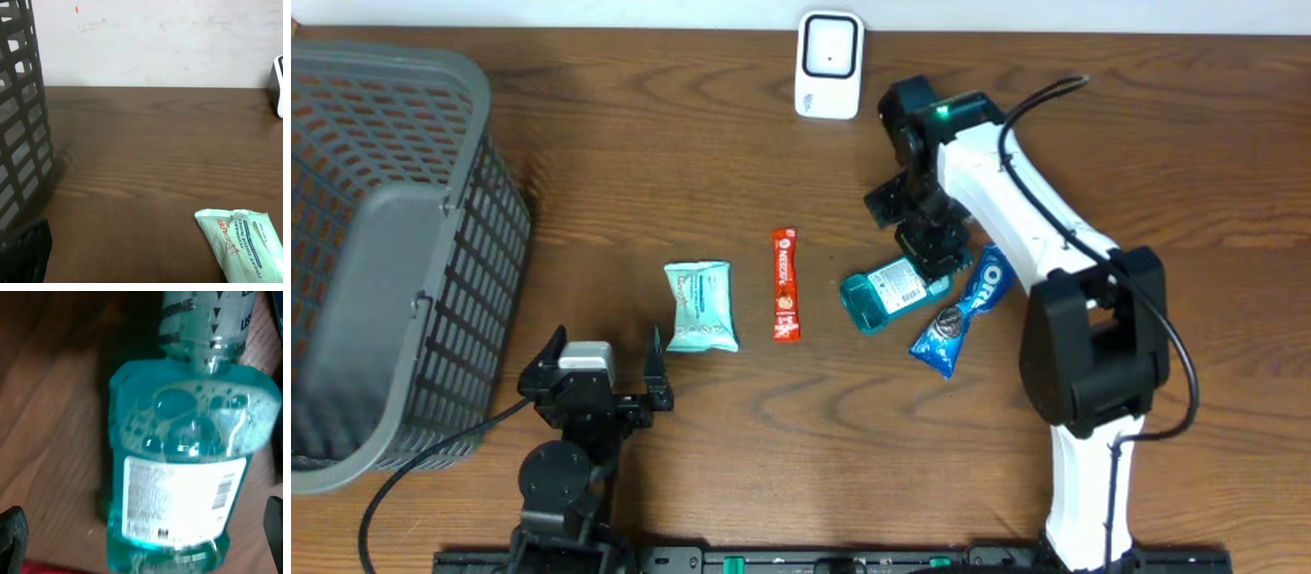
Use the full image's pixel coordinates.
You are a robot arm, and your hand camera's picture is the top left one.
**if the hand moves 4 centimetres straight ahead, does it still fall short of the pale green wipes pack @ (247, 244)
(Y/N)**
Y

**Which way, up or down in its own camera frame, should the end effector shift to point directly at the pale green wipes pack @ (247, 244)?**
down

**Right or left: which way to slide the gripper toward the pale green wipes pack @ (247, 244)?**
right

